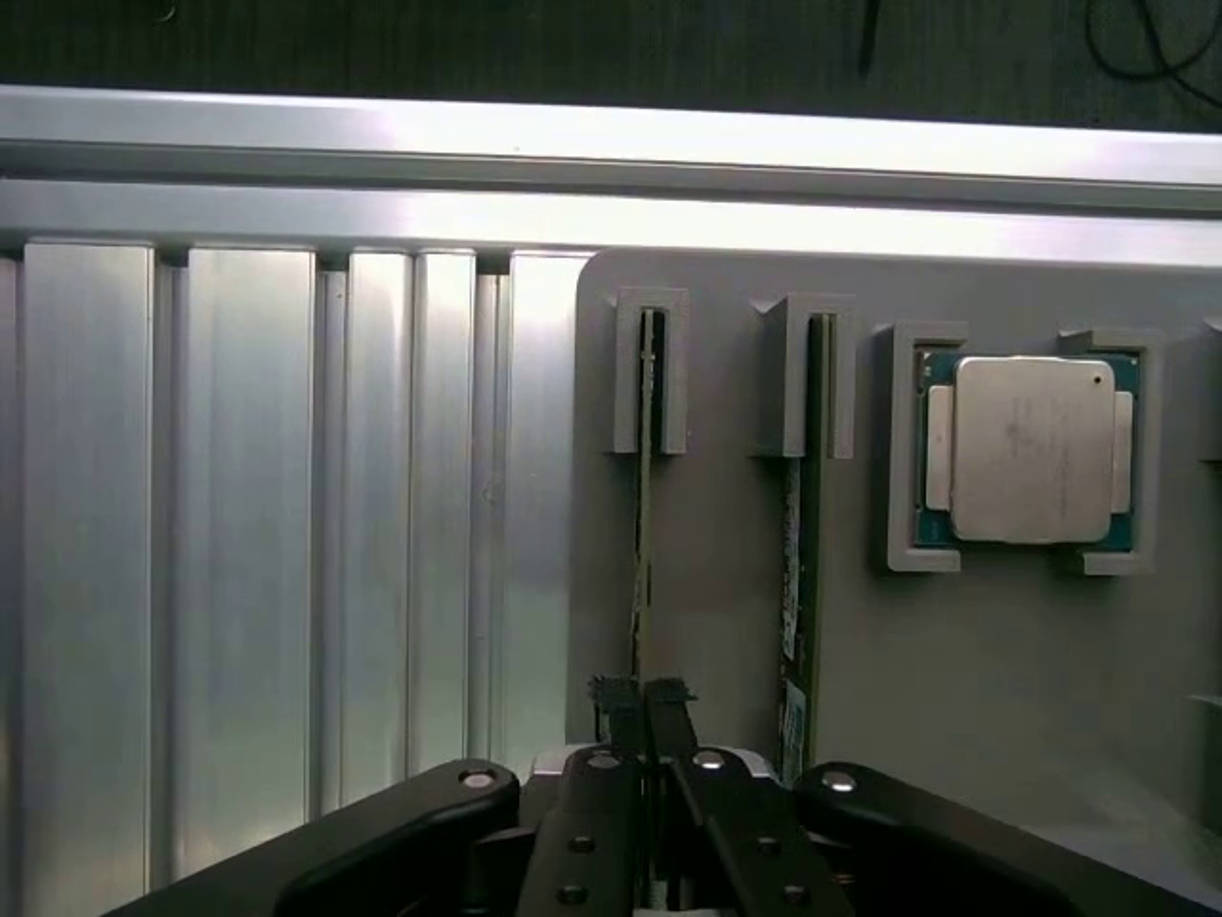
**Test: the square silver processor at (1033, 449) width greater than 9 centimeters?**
No

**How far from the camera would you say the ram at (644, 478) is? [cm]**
16.0

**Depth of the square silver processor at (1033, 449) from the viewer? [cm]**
17.2

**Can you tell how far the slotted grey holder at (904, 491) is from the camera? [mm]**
174

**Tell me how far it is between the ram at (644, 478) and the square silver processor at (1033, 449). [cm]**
9.1

